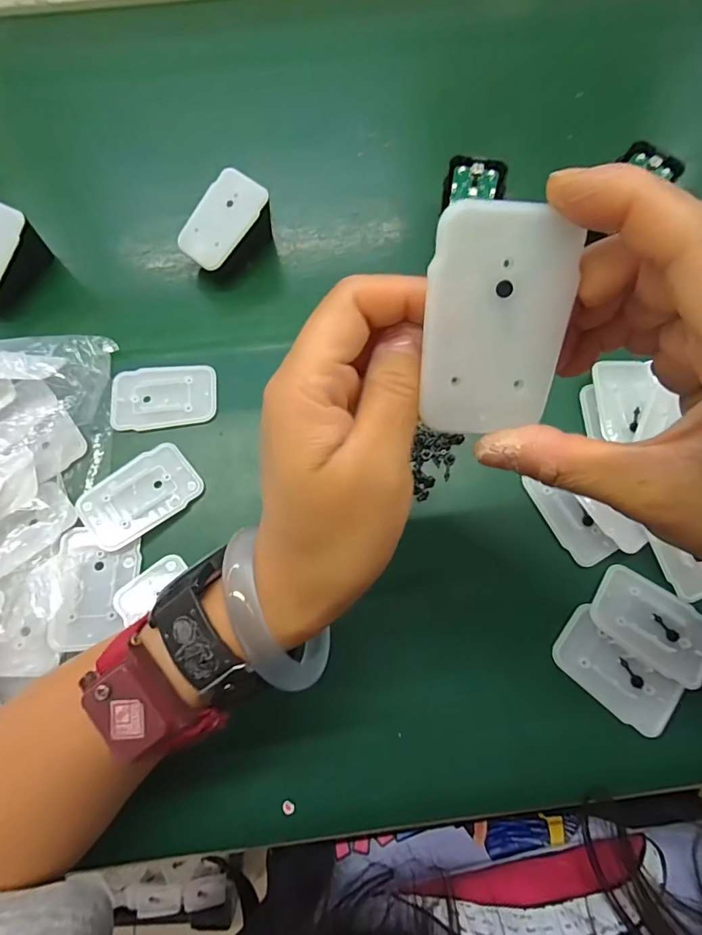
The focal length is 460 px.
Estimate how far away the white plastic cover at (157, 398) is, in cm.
30.9
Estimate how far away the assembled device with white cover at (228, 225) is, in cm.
33.7
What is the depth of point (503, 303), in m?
0.14
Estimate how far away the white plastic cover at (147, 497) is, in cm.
28.5
